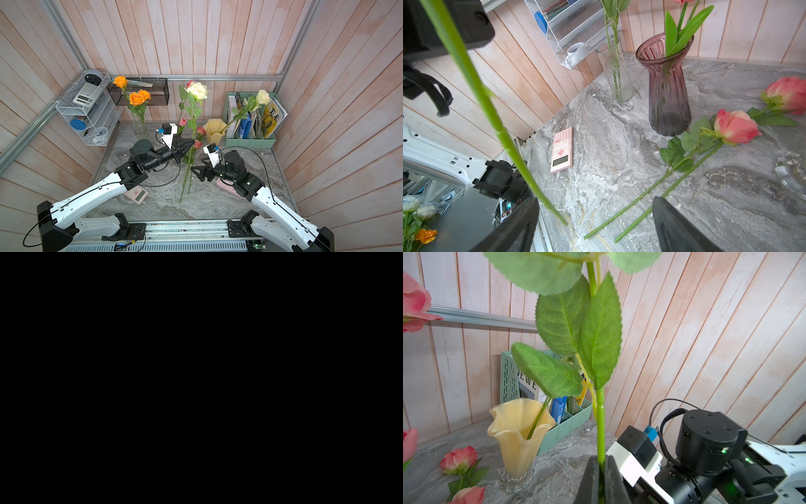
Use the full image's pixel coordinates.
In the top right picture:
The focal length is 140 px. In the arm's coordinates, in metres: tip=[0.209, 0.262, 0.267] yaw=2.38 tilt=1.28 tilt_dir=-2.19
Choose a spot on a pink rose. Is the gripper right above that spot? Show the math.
Pink rose: at (736, 126)
Going straight down, the gripper lands at: (655, 250)
Gap right in the image ≈ 0.208 m
Gap up in the image ≈ 0.166 m
Image right, in the arm's axes = (cos(yaw), sin(yaw)) = (cos(2.38), sin(2.38)) = (-0.724, 0.690)
Image up, in the arm's axes = (-sin(yaw), cos(yaw)) = (-0.690, -0.724)
Move = gap right · image right + gap up · image up = 0.208 · (-0.724, 0.690) + 0.166 · (-0.690, -0.724) = (-0.265, 0.023) m
Target = tip + move = (0.209, 0.262) + (-0.265, 0.023) = (-0.056, 0.285) m
Distance to move = √((-0.265)² + 0.023²) = 0.266 m
Lined up (within 0.02 m)? 0.266 ≥ 0.02, so no
